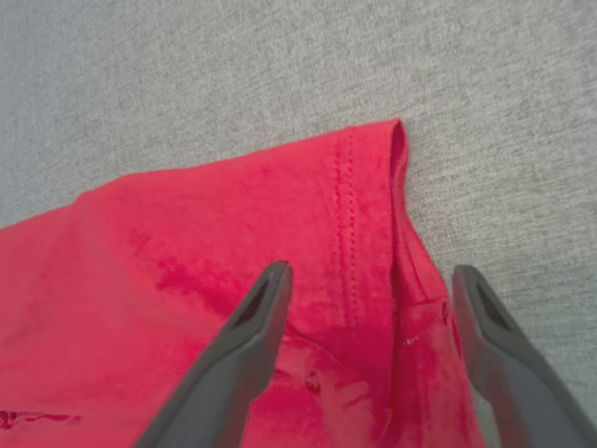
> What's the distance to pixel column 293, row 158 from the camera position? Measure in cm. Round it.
13 centimeters from the camera.
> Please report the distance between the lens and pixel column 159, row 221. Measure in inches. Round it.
6 inches.
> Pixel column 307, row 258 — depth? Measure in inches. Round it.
Somewhere near 5 inches.
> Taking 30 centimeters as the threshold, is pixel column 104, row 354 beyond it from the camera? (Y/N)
N.
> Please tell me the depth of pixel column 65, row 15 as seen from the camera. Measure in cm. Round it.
23 centimeters.
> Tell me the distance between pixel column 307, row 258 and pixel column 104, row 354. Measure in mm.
It's about 114 millimeters.
